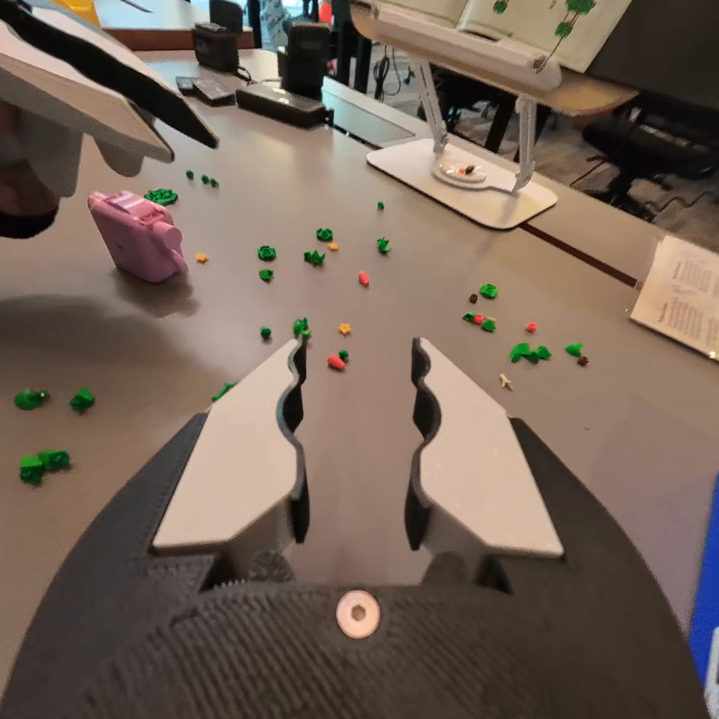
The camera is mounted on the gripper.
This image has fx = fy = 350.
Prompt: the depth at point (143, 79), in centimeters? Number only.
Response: 17.6

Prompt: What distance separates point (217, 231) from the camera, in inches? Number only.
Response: 13.0

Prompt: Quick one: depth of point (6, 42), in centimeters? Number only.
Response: 14.3

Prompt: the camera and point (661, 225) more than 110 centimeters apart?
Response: yes

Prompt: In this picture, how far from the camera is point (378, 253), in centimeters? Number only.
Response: 34.1

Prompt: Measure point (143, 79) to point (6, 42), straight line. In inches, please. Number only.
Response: 1.9

